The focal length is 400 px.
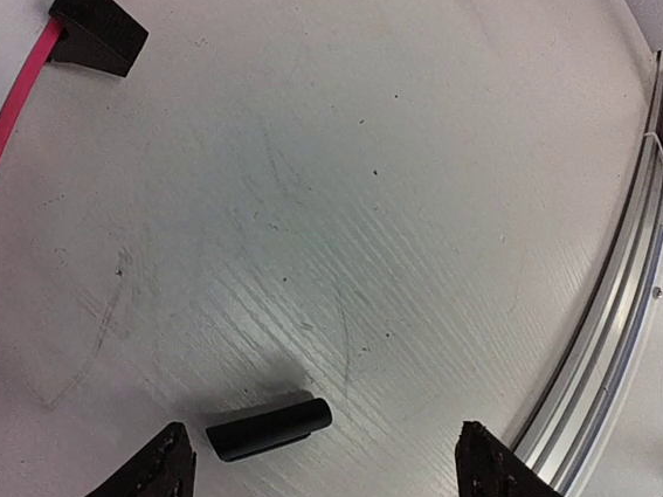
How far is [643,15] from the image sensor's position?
0.417 meters

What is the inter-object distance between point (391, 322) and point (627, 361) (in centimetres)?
22.2

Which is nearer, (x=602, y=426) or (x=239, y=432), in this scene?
(x=239, y=432)

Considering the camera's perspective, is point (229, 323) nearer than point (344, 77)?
Yes

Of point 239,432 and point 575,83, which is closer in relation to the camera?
point 239,432

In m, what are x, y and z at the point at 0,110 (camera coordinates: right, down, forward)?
(-0.086, -0.035, 0.074)

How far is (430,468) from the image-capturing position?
159 millimetres

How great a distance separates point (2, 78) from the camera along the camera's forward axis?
72 millimetres

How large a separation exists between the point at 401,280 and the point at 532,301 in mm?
93

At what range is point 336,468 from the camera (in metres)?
0.138

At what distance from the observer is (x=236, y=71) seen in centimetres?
13.4

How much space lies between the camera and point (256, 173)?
0.135 m

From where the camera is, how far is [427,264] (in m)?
0.165

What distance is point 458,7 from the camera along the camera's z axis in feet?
0.647

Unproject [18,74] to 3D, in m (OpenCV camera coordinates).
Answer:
(-0.084, -0.046, 0.076)

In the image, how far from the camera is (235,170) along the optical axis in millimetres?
131

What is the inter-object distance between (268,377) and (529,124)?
20.3 cm

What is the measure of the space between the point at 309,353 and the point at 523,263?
0.129 m

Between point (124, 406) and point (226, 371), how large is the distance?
3.6cm

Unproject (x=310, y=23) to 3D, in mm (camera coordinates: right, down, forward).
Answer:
(-9, -95, 150)

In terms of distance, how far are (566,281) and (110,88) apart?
0.255 m

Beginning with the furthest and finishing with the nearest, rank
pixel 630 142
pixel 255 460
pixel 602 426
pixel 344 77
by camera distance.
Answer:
1. pixel 630 142
2. pixel 602 426
3. pixel 344 77
4. pixel 255 460

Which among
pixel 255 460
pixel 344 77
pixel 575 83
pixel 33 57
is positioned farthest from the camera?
pixel 575 83
